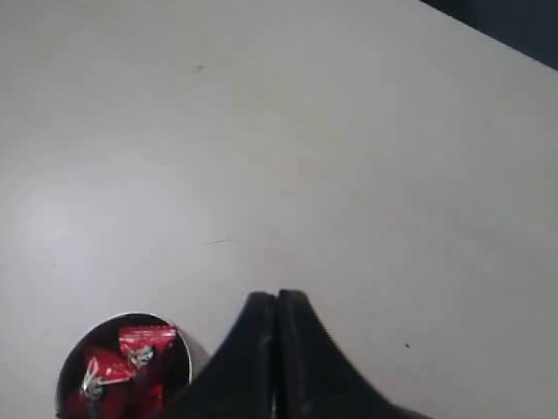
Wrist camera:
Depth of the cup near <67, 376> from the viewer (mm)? 250 mm
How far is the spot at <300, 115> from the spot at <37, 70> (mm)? 255 mm
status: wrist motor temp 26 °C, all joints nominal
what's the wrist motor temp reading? The wrist motor temp is 26 °C.
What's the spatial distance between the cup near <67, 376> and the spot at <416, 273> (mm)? 215 mm
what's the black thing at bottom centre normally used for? It's used for grasping and picking up objects.
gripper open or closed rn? Looks closed.
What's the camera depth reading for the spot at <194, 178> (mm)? 391 mm
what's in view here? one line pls A round container holding shiny red items sits on a pale flat surface, with dark gripper fingers at the bottom edge.
